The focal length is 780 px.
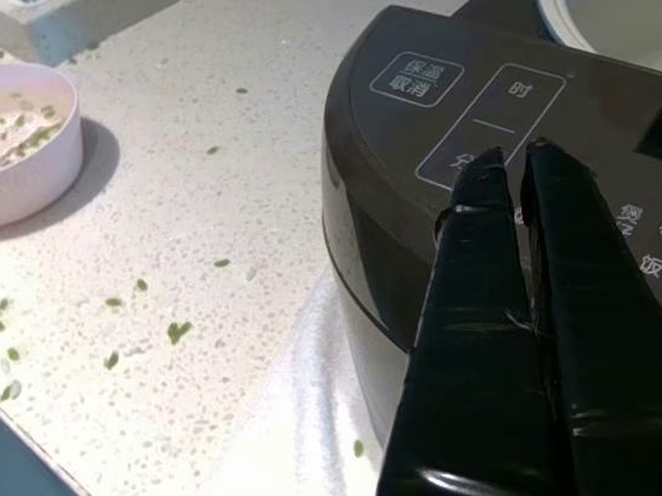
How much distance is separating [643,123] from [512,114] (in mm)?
31

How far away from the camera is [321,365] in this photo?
0.34 meters

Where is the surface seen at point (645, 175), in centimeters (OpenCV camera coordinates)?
(6.8, -1.5, 15.9)

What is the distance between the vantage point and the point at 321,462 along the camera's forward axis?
312 millimetres

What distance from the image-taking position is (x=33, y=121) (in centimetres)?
49.0

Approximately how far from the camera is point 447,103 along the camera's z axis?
18.6 cm

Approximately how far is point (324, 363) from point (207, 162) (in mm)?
159

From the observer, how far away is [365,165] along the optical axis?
17.6 cm

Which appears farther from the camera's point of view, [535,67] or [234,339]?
[234,339]

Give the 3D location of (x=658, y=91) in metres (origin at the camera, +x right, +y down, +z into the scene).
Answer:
(0.081, -0.039, 0.179)

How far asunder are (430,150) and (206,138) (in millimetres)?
307

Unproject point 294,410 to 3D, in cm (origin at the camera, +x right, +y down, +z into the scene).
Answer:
(-1.4, 6.7, 33.0)

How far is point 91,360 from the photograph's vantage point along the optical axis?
14.62 inches

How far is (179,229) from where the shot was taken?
0.42 meters

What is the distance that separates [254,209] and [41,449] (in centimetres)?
14.7

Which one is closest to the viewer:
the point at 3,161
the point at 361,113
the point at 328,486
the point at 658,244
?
the point at 658,244

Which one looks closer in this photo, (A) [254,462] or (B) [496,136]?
(B) [496,136]

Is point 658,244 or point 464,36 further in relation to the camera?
point 464,36

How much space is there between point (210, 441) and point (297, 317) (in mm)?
67

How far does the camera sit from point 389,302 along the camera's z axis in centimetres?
17.7

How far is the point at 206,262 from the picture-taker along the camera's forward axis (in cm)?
39.9

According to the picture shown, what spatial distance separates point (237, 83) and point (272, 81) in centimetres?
2.2

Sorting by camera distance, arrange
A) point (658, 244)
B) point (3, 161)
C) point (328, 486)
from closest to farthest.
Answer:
1. point (658, 244)
2. point (328, 486)
3. point (3, 161)
